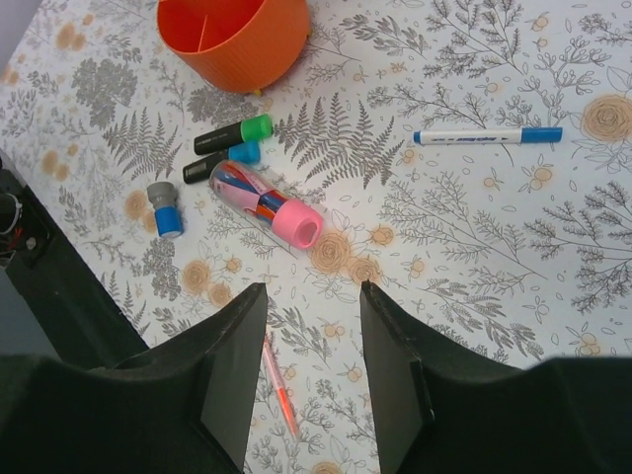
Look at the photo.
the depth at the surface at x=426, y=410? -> About 6.1 centimeters
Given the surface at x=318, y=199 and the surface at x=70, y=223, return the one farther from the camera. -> The surface at x=70, y=223
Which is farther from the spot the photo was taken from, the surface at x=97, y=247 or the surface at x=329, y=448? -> The surface at x=97, y=247
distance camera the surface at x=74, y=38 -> About 63.1 centimeters
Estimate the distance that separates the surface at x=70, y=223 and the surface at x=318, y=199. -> About 39.8 centimeters
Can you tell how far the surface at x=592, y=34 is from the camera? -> About 32.8 centimeters
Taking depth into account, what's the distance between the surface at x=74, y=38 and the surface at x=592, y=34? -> About 72.0 centimeters
